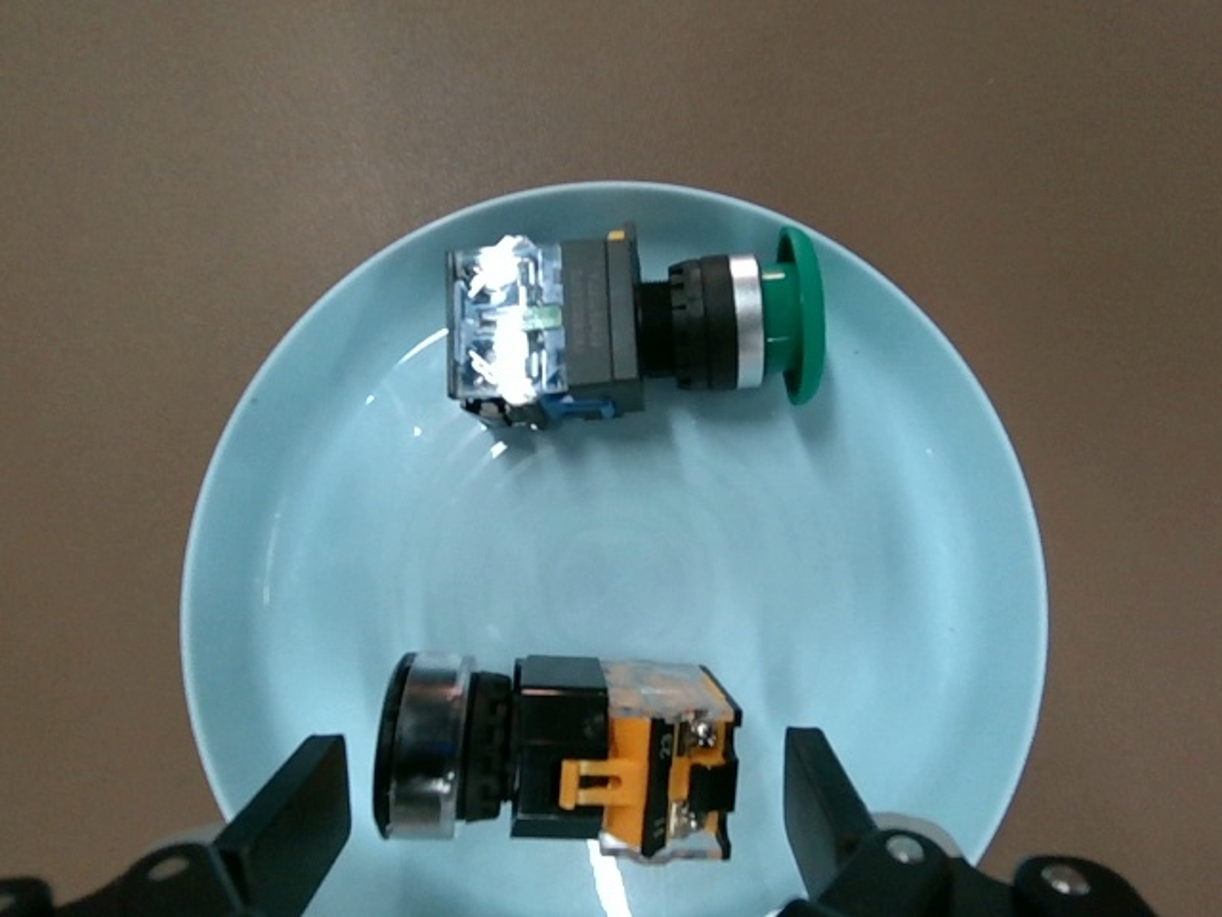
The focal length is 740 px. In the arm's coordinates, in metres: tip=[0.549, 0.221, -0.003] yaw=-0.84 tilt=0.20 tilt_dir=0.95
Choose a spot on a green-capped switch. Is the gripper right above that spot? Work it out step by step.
Green-capped switch: pixel (611, 325)
Going straight down, the gripper lands at: (570, 746)
Error right in the picture ~ 0.012 m
Error up in the picture ~ 0.090 m
Picture right, in the arm's axes = (cos(yaw), sin(yaw)) = (cos(-0.84), sin(-0.84)) = (0.667, -0.745)
Picture up, in the arm's axes = (-sin(yaw), cos(yaw)) = (0.745, 0.667)
Move = error right * picture right + error up * picture up = 0.012 * (0.667, -0.745) + 0.090 * (0.745, 0.667) = (0.075, 0.051) m
Target = tip + move = (0.549, 0.221) + (0.075, 0.051) = (0.624, 0.272) m
Distance to move = sqrt(0.075**2 + 0.051**2) = 0.091 m
Lined up (within 0.02 m)? 0.091 >= 0.02, so no
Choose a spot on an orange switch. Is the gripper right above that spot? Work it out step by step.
Orange switch: pixel (575, 751)
Going straight down, the gripper lands at: (570, 746)
Error right in the picture ~ 0.005 m
Error up in the picture ~ 0.007 m
Picture right, in the arm's axes = (cos(yaw), sin(yaw)) = (cos(-0.84), sin(-0.84)) = (0.667, -0.745)
Picture up, in the arm's axes = (-sin(yaw), cos(yaw)) = (0.745, 0.667)
Move = error right * picture right + error up * picture up = 0.005 * (0.667, -0.745) + 0.007 * (0.745, 0.667) = (0.009, 0.001) m
Target = tip + move = (0.549, 0.221) + (0.009, 0.001) = (0.558, 0.222) m
Distance to move = sqrt(0.009**2 + 0.001**2) = 0.009 m
Lined up (within 0.02 m)? 0.009 < 0.02, so yes
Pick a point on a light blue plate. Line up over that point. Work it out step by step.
Light blue plate: pixel (631, 554)
Going straight down, the gripper lands at: (570, 746)
Error right in the picture ~ 0.015 m
Error up in the picture ~ 0.042 m
Picture right, in the arm's axes = (cos(yaw), sin(yaw)) = (cos(-0.84), sin(-0.84)) = (0.667, -0.745)
Picture up, in the arm's axes = (-sin(yaw), cos(yaw)) = (0.745, 0.667)
Move = error right * picture right + error up * picture up = 0.015 * (0.667, -0.745) + 0.042 * (0.745, 0.667) = (0.041, 0.017) m
Target = tip + move = (0.549, 0.221) + (0.041, 0.017) = (0.590, 0.238) m
Distance to move = sqrt(0.041**2 + 0.017**2) = 0.044 m
Already lined up (within 0.02 m)? 0.044 >= 0.02, so no
